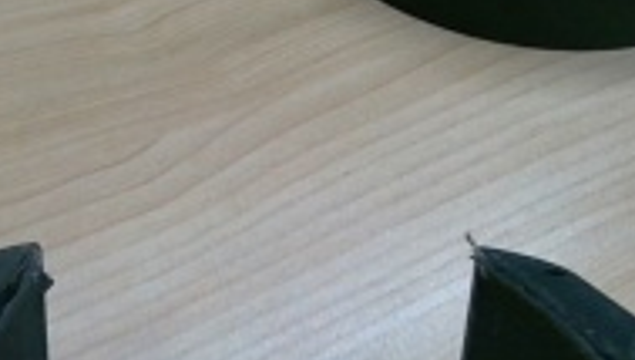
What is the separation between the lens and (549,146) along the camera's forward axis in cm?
21.2

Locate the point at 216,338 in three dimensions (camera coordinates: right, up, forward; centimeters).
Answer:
(-2.2, -3.4, 15.6)

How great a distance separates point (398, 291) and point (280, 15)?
4.29 inches

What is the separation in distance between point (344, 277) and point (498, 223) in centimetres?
4.3

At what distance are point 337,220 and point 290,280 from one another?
0.023 m

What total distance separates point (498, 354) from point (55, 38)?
0.578 ft

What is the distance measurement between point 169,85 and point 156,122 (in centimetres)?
1.6

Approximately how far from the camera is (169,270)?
0.547 ft

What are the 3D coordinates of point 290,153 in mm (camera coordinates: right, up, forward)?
(-8, 7, 199)

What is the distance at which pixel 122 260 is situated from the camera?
6.57 inches

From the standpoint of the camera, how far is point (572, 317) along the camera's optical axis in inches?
3.30

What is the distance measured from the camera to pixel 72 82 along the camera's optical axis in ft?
0.681

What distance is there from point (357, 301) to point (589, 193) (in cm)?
7.2

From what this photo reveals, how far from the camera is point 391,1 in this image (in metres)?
0.249

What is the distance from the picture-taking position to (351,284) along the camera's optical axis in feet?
0.562

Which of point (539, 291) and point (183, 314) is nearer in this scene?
point (539, 291)

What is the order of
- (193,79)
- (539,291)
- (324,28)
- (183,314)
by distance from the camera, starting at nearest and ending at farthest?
(539,291), (183,314), (193,79), (324,28)

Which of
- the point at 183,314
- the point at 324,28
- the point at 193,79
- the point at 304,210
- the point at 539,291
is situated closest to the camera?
the point at 539,291

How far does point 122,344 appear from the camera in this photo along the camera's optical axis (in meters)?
0.151

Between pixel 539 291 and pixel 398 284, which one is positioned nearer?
pixel 539 291

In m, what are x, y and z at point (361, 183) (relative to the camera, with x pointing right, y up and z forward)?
(0.010, -0.001, 0.194)

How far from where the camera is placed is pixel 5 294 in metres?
0.082

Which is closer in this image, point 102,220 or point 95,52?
point 102,220
